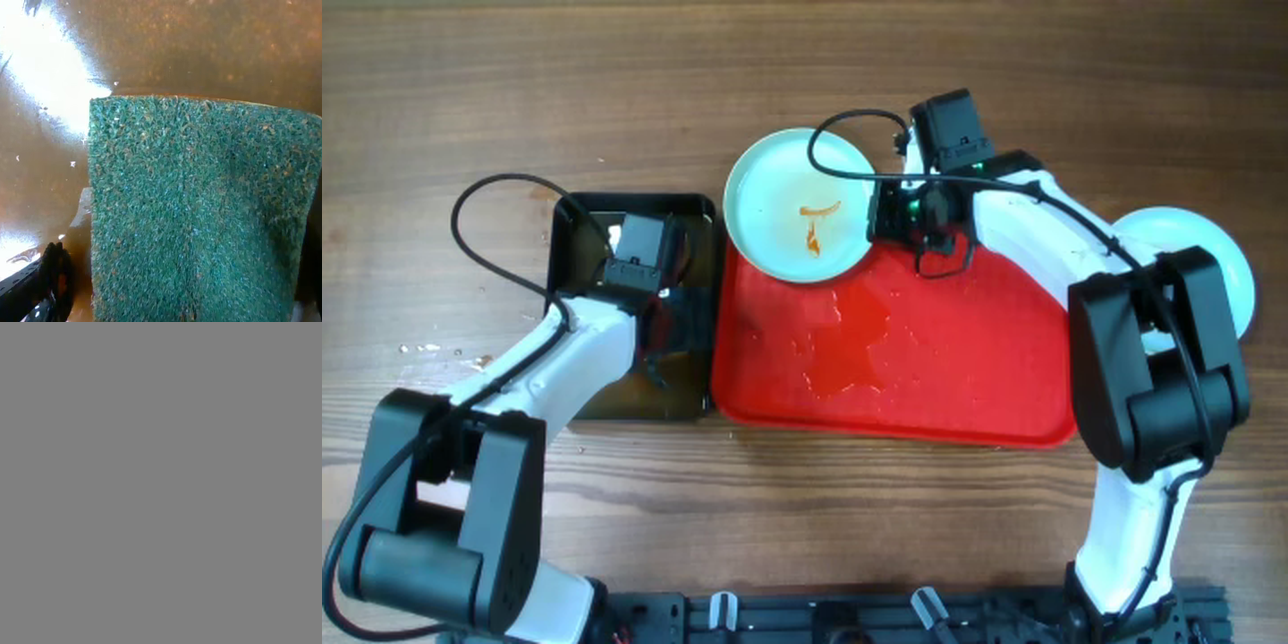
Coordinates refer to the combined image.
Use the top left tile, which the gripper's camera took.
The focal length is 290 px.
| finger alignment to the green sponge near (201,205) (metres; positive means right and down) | 0.00, -0.03 |
